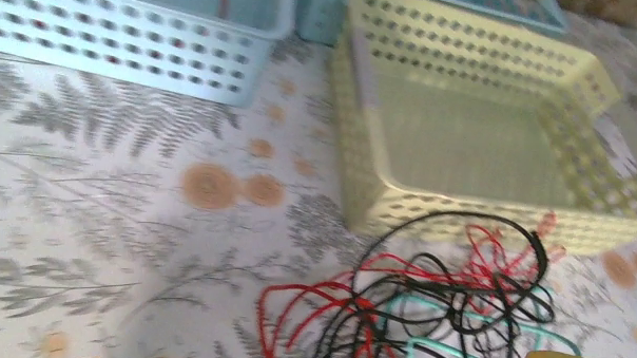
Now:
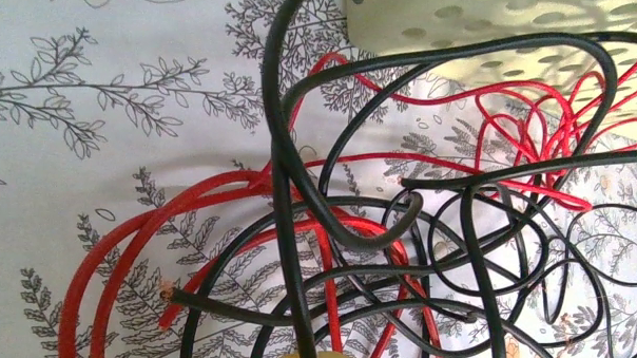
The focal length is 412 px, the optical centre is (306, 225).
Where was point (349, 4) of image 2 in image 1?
[346, 214]
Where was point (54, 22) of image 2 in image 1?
[224, 247]
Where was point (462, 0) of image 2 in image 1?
[387, 212]
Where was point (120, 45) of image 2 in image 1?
[247, 251]
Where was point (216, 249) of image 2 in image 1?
[290, 333]
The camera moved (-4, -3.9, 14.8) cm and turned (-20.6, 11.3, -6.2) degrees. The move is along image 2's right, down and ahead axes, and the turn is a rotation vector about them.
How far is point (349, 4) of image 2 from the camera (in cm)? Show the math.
In image 1: (346, 214)
Lens distortion: small
Corrected for the turn = (346, 214) rotated by (20.6, -11.3, 6.2) degrees = (273, 58)
Shift in x = 273 - 349 = -76 px
Pixels from centre = 273 - 306 = -33 px
Depth = (focal length * move right - pixels from centre * move ahead) / shift = (412 * (-4) - (-33) * 14.8) / (-76) = (-1648 - (-488.4)) / (-76) = -1159.6 / (-76) = 15.3 cm
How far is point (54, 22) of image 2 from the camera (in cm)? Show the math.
In image 1: (224, 247)
Lens distortion: small
Corrected for the turn = (224, 247) rotated by (20.6, -11.3, 6.2) degrees = (134, 76)
Shift in x = 134 - 54 = 80 px
Pixels from centre = 134 - 306 = -172 px
Depth = (focal length * move right - pixels from centre * move ahead) / shift = (412 * (-4) - (-172) * 14.8) / 80 = (-1648 - (-2545.6)) / 80 = 897.6 / 80 = 11.2 cm
